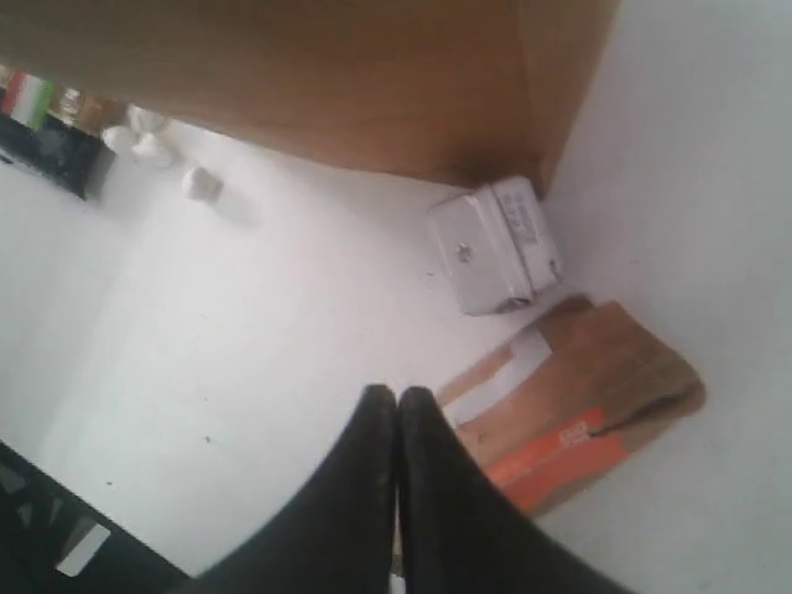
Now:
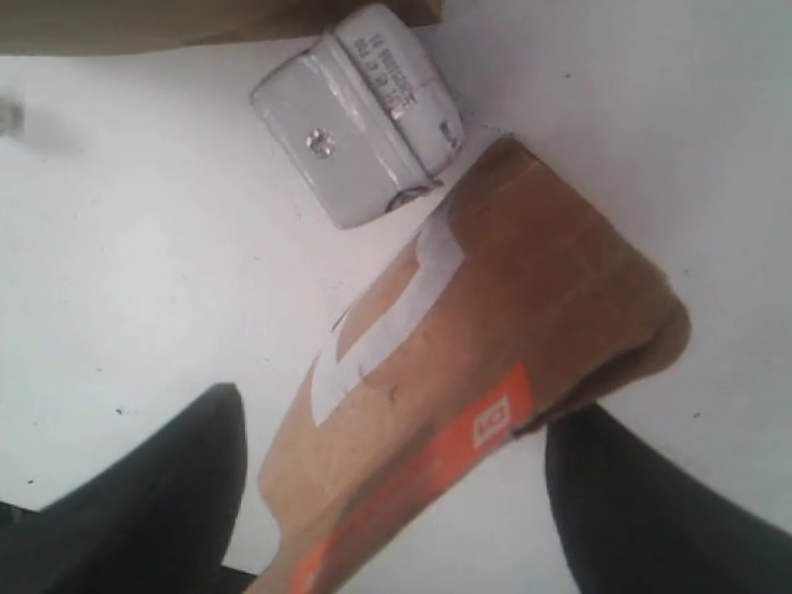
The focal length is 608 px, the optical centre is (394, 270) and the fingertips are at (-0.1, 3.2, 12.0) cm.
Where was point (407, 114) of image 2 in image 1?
[528, 248]
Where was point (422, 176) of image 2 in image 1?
[529, 292]
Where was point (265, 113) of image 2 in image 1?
[432, 223]
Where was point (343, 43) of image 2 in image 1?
[495, 194]
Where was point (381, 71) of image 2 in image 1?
[517, 217]
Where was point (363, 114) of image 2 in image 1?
[498, 241]
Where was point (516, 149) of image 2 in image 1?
[587, 302]
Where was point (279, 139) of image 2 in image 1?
[436, 243]
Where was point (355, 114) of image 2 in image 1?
[493, 239]
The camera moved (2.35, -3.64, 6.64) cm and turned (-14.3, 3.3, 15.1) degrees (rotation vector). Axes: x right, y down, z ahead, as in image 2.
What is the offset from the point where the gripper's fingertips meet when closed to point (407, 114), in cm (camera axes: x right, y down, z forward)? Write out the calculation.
Same point in image 1: (528, 248)
Lens distortion: small
Without the rotation = (528, 248) rotated by (14.3, -3.3, -15.1) degrees = (466, 63)
Parallax in x = 466 − 407 = 59 px
Pixels from centre = 466 − 394 = 72 px
Depth = (focal length × move right − pixels from centre × move ahead) / parallax = (608 × 2.35 − 72 × 6.64) / 59 = (1428.8 − 478.08) / 59 = 950.72 / 59 = 16.1 cm
Right of the camera = (x − centre x) × depth / focal length = (407 − 394) × 16.1 / 608 = 0.3 cm
Down from the camera = (y − centre y) × depth / focal length = (114 − 270) × 16.1 / 608 = -4.1 cm
Offset = (right, down, depth) − fingertips = (0.3, -4.1, 16.1) − (-0.1, 3.2, 12.0) = (0.4, -7.3, 4.1) cm
Would closing now pinch that exact spot? no
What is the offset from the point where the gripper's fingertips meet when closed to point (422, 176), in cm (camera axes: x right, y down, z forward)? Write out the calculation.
Same point in image 1: (529, 292)
Lens distortion: small
Without the rotation = (529, 292) rotated by (14.3, -3.3, -15.1) degrees = (477, 108)
Parallax in y = 108 − 176 = -68 px
Pixels from centre = 108 − 270 = -162 px
Depth = (focal length × move down − pixels from centre × move ahead) / parallax = (608 × (-3.64) − (-162) × 6.64) / (-68) = (-2213.12 − (-1075.68)) / (-68) = -1137.44 / (-68) = 16.7 cm
Right of the camera = (x − centre x) × depth / focal length = (422 − 394) × 16.7 / 608 = 0.8 cm
Down from the camera = (y − centre y) × depth / focal length = (176 − 270) × 16.7 / 608 = -2.6 cm
Offset = (right, down, depth) − fingertips = (0.8, -2.6, 16.7) − (-0.1, 3.2, 12.0) = (0.9, -5.8, 4.7) cm
Would closing now pinch that exact spot? no
